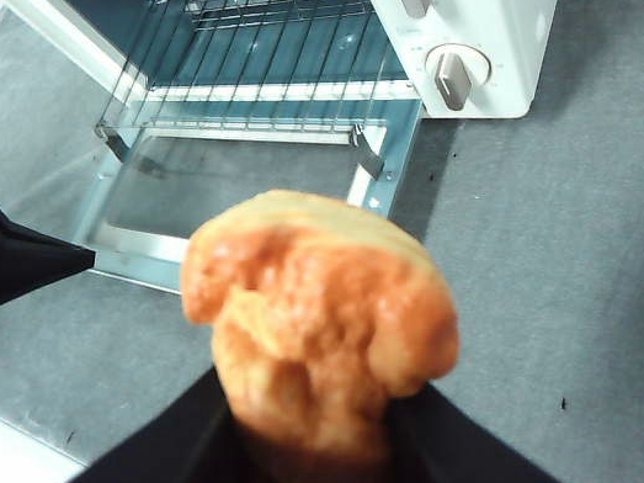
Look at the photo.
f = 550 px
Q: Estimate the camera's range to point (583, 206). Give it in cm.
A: about 33.2cm
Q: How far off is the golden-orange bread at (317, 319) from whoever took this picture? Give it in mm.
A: about 83mm
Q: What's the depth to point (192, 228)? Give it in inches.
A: about 18.5in
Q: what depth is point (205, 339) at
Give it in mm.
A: about 415mm
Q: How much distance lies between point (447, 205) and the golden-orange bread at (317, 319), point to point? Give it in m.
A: about 0.304m
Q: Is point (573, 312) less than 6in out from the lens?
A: no
